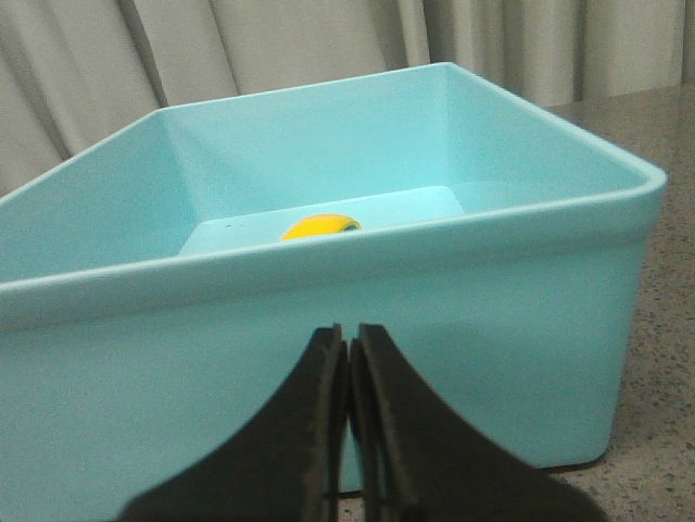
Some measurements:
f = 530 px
camera range to the blue box at (456, 315) (mm): 149
pixel (580, 223) distance from viewpoint (mm): 136
distance from pixel (594, 380) to the blue box at (456, 315) (mm): 50
depth to pixel (194, 183) (mm): 436
further back: pixel (340, 394) or pixel (15, 259): pixel (15, 259)
